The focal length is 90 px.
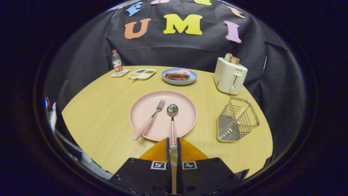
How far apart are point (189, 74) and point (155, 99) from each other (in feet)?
1.024

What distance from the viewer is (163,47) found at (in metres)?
0.647

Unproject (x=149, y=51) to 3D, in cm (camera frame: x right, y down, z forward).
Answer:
(-26.0, -53.1, 67.9)

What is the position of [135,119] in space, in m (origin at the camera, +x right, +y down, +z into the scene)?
(-0.119, 0.064, 0.230)

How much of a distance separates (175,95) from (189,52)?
577 millimetres

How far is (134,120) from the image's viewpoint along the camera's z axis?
22.6 cm

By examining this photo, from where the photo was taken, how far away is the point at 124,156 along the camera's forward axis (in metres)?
0.133

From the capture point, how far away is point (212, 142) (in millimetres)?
190

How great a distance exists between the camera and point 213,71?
729 mm

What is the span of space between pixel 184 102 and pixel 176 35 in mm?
707

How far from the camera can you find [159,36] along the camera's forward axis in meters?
0.577

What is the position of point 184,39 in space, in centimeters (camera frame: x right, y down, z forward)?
(6.7, -60.5, 57.5)

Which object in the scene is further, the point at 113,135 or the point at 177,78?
the point at 177,78

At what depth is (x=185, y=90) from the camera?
0.393 m

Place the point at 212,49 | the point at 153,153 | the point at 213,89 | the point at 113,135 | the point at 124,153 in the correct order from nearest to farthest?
the point at 153,153 → the point at 124,153 → the point at 113,135 → the point at 213,89 → the point at 212,49

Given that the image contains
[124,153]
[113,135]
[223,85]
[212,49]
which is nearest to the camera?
[124,153]

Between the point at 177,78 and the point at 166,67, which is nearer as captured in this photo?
the point at 177,78

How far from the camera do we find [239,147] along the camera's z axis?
16.3cm

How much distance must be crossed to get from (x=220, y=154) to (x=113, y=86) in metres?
0.574

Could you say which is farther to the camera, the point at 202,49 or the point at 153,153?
the point at 202,49

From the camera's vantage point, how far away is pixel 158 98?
0.323 meters

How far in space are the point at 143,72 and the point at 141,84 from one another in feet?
0.465

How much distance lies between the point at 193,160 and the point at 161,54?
851 millimetres
